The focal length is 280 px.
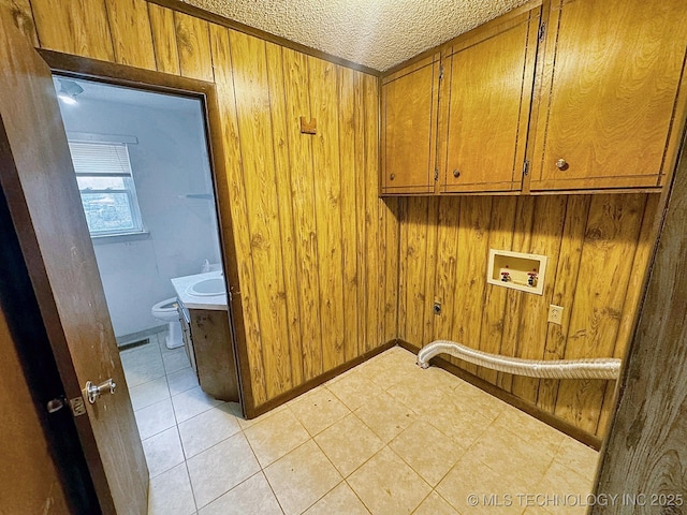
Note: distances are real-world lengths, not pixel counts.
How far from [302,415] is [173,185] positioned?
2.73 metres

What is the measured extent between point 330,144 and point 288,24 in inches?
26.5

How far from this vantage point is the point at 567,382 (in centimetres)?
168

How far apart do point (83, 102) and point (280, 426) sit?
129 inches

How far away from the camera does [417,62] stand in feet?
6.01

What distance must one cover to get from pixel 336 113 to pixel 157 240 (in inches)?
95.5

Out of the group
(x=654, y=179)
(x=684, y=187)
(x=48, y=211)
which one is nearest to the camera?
(x=684, y=187)

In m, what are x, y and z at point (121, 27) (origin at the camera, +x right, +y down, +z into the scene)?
(-0.96, -0.99, 1.19)

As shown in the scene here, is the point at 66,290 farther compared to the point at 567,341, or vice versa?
the point at 567,341

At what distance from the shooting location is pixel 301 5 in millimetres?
1321

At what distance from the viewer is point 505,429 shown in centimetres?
176

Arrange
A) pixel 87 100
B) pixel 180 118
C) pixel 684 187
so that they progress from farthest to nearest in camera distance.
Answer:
pixel 180 118
pixel 87 100
pixel 684 187

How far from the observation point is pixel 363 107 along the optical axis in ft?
6.70

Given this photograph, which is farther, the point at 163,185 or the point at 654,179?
the point at 163,185

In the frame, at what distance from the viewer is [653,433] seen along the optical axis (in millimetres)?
506

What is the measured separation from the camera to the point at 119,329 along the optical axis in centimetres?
287

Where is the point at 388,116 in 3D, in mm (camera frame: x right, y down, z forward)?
(338, -1071, 2094)

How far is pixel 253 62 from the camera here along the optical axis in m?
1.55

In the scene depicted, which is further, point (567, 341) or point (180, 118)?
point (180, 118)

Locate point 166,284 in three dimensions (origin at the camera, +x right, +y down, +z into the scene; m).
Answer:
(-1.99, 0.31, 3.11)

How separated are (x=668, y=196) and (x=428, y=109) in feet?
5.31

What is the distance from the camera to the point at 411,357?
8.32 ft

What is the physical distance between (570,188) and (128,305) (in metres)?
3.80
